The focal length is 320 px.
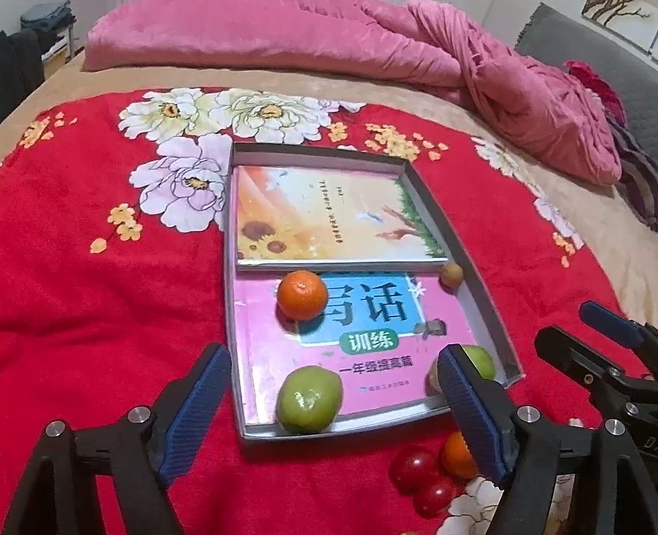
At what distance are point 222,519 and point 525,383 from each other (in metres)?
0.281

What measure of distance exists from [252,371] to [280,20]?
2.392ft

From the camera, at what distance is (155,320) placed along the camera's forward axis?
0.226 meters

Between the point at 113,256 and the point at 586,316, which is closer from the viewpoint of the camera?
the point at 586,316

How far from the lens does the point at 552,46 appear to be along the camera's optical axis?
4.186 feet

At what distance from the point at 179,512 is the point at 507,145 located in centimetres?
83.0

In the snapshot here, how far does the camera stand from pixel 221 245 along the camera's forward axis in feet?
0.930

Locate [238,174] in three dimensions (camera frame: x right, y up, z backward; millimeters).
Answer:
(-100, 100, -334)

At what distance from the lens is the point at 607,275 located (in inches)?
16.21

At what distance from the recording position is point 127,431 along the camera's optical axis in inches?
2.61

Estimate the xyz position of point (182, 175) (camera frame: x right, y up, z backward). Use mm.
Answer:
(-160, 99, -318)

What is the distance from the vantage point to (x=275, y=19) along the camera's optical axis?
57.4cm

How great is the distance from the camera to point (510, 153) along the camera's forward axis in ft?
2.010

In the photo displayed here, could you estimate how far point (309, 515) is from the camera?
165 mm

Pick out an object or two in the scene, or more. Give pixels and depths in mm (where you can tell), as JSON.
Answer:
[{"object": "red flowered blanket", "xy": [54, 301]}, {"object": "shallow grey tray", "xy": [486, 316], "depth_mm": 279}, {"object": "small orange mandarin", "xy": [301, 295], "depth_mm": 237}, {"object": "pink book", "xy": [371, 353], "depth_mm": 250}]

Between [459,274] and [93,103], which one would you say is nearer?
[459,274]

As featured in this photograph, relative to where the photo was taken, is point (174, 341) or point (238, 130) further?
point (238, 130)

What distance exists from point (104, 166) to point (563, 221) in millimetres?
675
